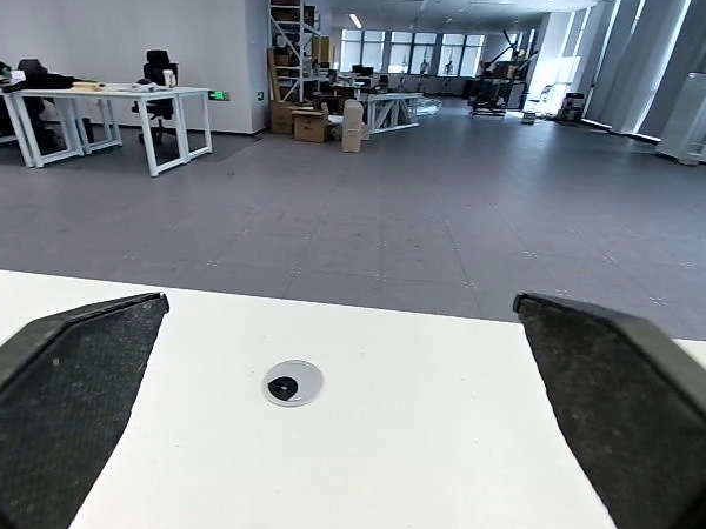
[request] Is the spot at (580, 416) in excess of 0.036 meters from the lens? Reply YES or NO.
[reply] YES.
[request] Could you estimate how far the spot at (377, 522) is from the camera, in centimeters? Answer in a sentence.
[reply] Relative to the camera, the spot at (377, 522) sits at a depth of 23.3 centimeters.
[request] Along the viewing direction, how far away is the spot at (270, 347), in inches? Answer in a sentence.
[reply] The estimated depth of the spot at (270, 347) from the camera is 14.7 inches.
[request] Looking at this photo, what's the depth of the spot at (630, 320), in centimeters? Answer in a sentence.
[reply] Relative to the camera, the spot at (630, 320) sits at a depth of 7.2 centimeters.
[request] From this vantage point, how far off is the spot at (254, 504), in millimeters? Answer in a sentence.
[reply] Looking through the camera, the spot at (254, 504) is about 238 millimeters away.
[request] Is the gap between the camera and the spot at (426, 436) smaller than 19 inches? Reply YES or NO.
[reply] YES.
